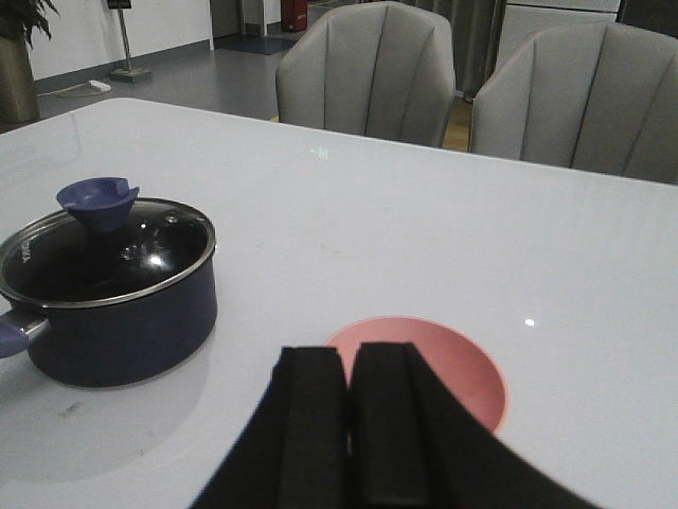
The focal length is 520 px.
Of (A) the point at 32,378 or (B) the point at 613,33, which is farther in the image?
(B) the point at 613,33

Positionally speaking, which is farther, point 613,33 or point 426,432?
point 613,33

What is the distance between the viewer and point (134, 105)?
1.060 meters

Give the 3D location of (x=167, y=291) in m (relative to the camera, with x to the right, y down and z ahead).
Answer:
(-0.131, 0.036, 0.390)

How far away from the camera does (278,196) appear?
722 millimetres

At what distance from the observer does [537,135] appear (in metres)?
1.154

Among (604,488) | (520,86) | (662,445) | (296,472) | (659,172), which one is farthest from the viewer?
(520,86)

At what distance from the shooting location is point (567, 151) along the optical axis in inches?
45.46

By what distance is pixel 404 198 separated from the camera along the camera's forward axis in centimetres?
72.0

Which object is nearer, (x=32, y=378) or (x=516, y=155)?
(x=32, y=378)

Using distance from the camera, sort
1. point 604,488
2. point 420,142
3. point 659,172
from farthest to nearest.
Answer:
point 420,142 → point 659,172 → point 604,488

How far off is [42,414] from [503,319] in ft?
1.305

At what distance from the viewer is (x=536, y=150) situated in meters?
1.164

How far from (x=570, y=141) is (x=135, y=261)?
3.359 feet

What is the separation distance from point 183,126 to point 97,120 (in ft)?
0.547

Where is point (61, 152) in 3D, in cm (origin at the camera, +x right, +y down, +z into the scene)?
(-45.3, -14.7, 84.3)

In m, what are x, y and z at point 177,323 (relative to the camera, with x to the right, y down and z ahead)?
(-0.133, 0.064, 0.416)

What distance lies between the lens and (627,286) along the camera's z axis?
548mm

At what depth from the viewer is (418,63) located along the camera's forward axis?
1.223 metres

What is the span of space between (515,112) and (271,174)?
619 mm

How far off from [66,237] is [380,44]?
102.3cm

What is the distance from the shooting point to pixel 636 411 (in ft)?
1.332

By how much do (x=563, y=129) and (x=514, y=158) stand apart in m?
0.116
